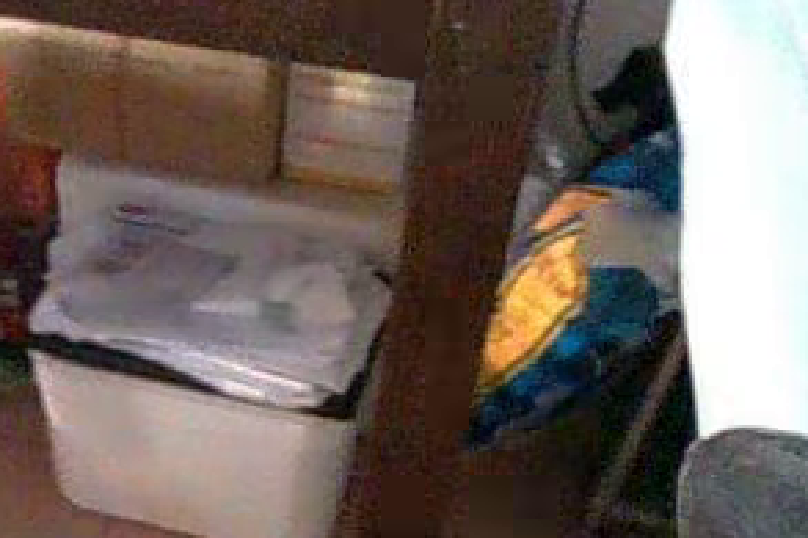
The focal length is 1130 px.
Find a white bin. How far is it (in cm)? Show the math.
Location: (188, 462)
Endpoints: (49, 430), (340, 493)
Size in pixels = √((340 − 49)² + (493 − 430)²) = 298 px
Real size ≈ 30.0 cm
Distance from the camera = focal length × real size ÷ size in pixels = 1130 × 30.0 ÷ 298 = 113.8 cm
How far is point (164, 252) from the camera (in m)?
1.111
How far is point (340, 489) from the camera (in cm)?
113.2
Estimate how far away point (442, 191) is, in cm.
62.8
